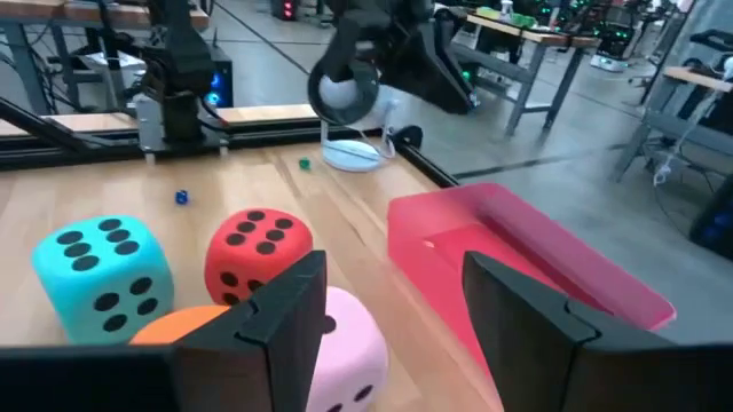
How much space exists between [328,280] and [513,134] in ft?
10.686

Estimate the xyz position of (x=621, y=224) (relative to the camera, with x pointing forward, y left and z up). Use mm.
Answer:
(2248, -1561, -134)

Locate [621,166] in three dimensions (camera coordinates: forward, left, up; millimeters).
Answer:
(2775, -1927, 274)

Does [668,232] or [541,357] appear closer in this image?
[541,357]

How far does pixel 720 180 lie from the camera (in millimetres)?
2325

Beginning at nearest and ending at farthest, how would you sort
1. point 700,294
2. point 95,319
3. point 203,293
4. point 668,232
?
point 95,319, point 203,293, point 700,294, point 668,232

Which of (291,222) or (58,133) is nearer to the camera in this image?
(291,222)

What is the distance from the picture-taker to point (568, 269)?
0.451 meters

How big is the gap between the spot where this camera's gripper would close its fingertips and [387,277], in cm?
32.6

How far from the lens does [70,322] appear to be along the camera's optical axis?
27.6 cm

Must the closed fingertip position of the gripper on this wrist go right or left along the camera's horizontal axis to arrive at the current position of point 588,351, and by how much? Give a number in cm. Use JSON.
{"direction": "right", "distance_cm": 2.4}

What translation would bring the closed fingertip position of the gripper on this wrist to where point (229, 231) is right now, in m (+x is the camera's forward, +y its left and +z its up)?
(0.225, 0.132, -0.007)

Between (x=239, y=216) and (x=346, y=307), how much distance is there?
5.69 inches

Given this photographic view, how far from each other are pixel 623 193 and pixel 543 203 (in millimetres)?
740

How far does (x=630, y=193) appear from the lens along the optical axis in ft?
8.565

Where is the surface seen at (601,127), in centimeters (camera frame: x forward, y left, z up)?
(379.8, -243.5, 77.5)

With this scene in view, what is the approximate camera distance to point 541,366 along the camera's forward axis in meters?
0.069

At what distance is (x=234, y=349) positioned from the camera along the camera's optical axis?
0.055m

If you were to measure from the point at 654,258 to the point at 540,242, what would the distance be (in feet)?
6.669

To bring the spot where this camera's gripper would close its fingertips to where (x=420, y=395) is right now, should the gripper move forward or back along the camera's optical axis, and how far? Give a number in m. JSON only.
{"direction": "forward", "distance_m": 0.205}

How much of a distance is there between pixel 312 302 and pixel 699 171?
3263mm

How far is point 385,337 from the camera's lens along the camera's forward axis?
359 millimetres

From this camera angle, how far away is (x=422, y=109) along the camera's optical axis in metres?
3.537

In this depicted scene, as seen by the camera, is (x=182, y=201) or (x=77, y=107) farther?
(x=77, y=107)

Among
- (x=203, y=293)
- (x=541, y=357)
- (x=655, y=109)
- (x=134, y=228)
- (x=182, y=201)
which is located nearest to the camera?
(x=541, y=357)

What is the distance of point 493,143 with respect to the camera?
3.053 meters

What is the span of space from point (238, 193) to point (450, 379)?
361 mm
